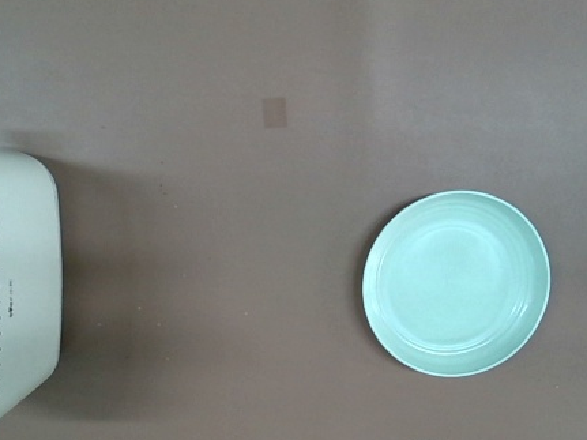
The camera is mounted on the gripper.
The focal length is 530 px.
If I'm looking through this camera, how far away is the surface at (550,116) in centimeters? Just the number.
56.1

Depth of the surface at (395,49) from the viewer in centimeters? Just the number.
55.2

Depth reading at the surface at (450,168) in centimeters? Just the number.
56.2

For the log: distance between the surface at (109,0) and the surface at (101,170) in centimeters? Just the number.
16.9

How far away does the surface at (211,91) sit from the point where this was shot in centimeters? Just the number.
54.9

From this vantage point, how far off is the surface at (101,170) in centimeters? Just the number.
55.1

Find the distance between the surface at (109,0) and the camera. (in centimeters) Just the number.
54.0

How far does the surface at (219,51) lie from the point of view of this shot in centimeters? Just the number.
54.7

